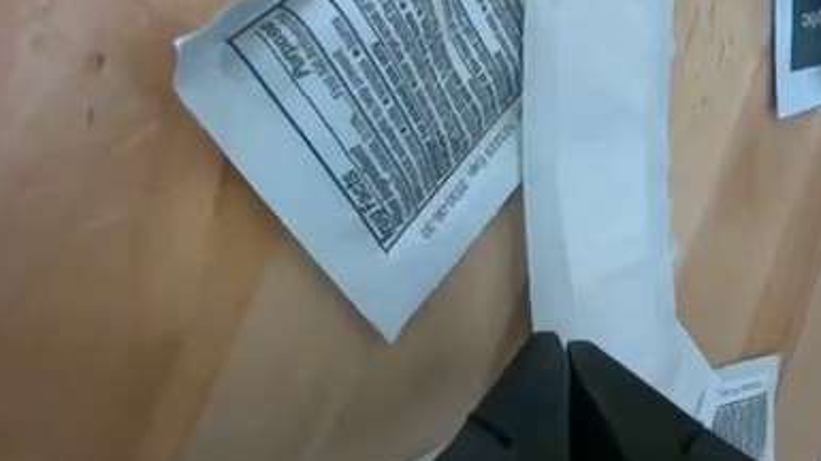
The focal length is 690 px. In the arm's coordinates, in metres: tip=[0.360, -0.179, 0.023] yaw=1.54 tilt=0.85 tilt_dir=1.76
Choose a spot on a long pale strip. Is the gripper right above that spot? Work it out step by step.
Long pale strip: at (600, 114)
Where the gripper would land: (521, 352)
Offset right in the picture: about 0.015 m
Offset up in the picture: about 0.039 m
Picture right, in the arm's axes = (cos(yaw), sin(yaw)) = (cos(1.54), sin(1.54)) = (0.031, 1.000)
Picture up, in the arm's axes = (-sin(yaw), cos(yaw)) = (-1.000, 0.031)
Move = offset right * picture right + offset up * picture up = 0.015 * (0.031, 1.000) + 0.039 * (-1.000, 0.031) = (-0.039, 0.016) m
Goal = tip + move = (0.360, -0.179) + (-0.039, 0.016) = (0.321, -0.163) m
Length of the move = sqrt((-0.039)^2 + 0.016^2) = 0.042 m
Lined up (within 0.02 m)? 0.042 >= 0.02, so no
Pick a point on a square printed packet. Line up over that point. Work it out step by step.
Square printed packet: at (380, 71)
Where the gripper would land: (521, 352)
Offset right in the picture: about -0.029 m
Offset up in the picture: about 0.044 m
Picture right, in the arm's axes = (cos(yaw), sin(yaw)) = (cos(1.54), sin(1.54)) = (0.031, 1.000)
Picture up, in the arm's axes = (-sin(yaw), cos(yaw)) = (-1.000, 0.031)
Move = offset right * picture right + offset up * picture up = -0.029 * (0.031, 1.000) + 0.044 * (-1.000, 0.031) = (-0.045, -0.028) m
Goal = tip + move = (0.360, -0.179) + (-0.045, -0.028) = (0.315, -0.207) m
Length of the move = sqrt((-0.045)^2 + (-0.028)^2) = 0.053 m
Lined up before moving (within 0.02 m)? 0.053 >= 0.02, so no
